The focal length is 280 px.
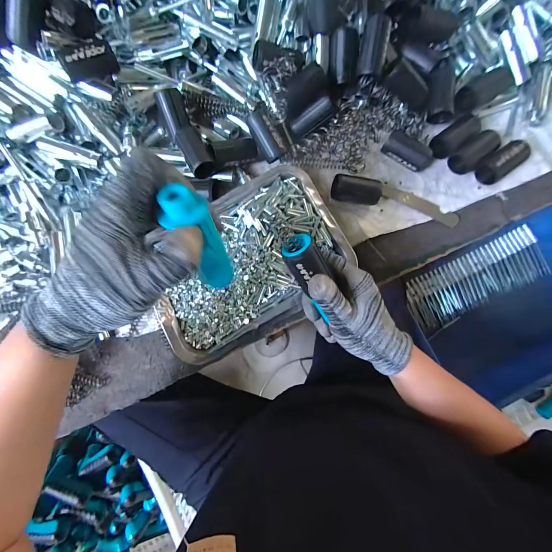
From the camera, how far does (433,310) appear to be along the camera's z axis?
653 millimetres

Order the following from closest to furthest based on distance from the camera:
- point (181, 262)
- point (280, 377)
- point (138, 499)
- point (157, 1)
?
point (181, 262) → point (157, 1) → point (138, 499) → point (280, 377)

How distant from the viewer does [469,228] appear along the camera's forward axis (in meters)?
0.389

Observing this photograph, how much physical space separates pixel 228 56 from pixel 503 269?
27.86 inches

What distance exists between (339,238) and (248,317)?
0.156 meters

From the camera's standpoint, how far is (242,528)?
201 millimetres

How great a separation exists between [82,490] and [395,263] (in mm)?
777

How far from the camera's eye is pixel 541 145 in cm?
40.4

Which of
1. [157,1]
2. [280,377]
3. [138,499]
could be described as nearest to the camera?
[157,1]

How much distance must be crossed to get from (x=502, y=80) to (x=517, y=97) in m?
0.048

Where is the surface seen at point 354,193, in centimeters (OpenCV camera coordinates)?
(10.3, -10.8, 36.7)

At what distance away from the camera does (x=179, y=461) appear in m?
0.454

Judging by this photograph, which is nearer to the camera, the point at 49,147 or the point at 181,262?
the point at 181,262

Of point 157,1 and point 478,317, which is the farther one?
point 478,317

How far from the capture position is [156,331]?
1.223 feet

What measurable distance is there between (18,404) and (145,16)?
1.460ft

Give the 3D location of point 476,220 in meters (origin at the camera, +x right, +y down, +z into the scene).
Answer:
(0.281, -0.078, 0.390)

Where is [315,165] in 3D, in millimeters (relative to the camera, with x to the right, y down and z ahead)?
(56, -158, 397)

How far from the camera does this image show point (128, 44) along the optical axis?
0.354m

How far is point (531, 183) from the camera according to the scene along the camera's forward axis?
1.307 ft

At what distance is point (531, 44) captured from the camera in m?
0.369

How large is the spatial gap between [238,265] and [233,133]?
7.63 inches
